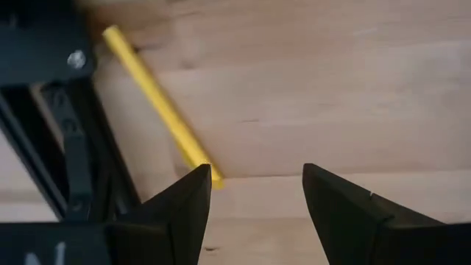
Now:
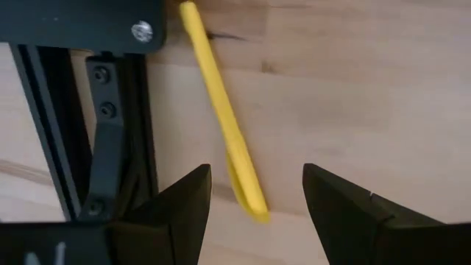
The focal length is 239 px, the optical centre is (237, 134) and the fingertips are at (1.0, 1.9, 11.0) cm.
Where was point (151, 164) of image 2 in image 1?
[119, 161]
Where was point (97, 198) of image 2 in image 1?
[78, 196]
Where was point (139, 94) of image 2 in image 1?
[93, 108]
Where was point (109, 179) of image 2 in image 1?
[84, 180]
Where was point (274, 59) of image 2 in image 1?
[190, 57]
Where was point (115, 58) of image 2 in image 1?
[63, 84]
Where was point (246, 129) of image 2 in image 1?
[187, 118]
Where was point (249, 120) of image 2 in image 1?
[187, 110]
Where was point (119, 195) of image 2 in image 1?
[95, 191]
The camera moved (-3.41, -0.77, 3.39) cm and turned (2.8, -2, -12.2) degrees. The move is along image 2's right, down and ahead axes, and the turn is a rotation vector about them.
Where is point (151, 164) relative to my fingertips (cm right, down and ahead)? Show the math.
Match in image 1: (119, 161)
Lens distortion: small
Without the rotation = (119, 161) rotated by (-2.8, 2, 12.2) degrees = (124, 148)
Disparity in x = 124 - 151 = -27 px
Pixels from centre = 124 - 237 = -113 px
Depth = (focal length × move right - pixels from centre × move ahead) / disparity = (239 × (-3.41) - (-113) × 3.39) / (-27) = (-814.99 - (-383.07)) / (-27) = -431.92 / (-27) = 16.0 cm
Right of the camera = (x - centre x) × depth / focal length = (151 - 237) × 16.0 / 239 = -5.8 cm
Down from the camera = (y - centre y) × depth / focal length = (164 - 134) × 16.0 / 239 = 2.0 cm
From the fingertips = (right, down, depth) - fingertips = (-5.8, 2.0, 16.0) - (1.0, 1.9, 11.0) = (-6.8, 0.1, 5.0) cm
Between the fingers? no
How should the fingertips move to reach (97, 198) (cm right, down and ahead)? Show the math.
Match in image 1: (78, 196)
Lens distortion: small
Without the rotation = (78, 196) rotated by (-2.8, 2, 12.2) degrees = (78, 173)
Disparity in y = 173 - 198 = -25 px
Pixels from centre = 173 - 134 = 39 px
Depth = (focal length × move down - pixels from centre × move ahead) / disparity = (239 × (-0.77) - 39 × 3.39) / (-25) = (-184.03 - 132.21) / (-25) = -316.24 / (-25) = 12.6 cm
Right of the camera = (x - centre x) × depth / focal length = (97 - 237) × 12.6 / 239 = -7.4 cm
Down from the camera = (y - centre y) × depth / focal length = (198 - 134) × 12.6 / 239 = 3.4 cm
From the fingertips = (right, down, depth) - fingertips = (-7.4, 3.4, 12.6) - (1.0, 1.9, 11.0) = (-8.4, 1.5, 1.6) cm
Between the fingers? no
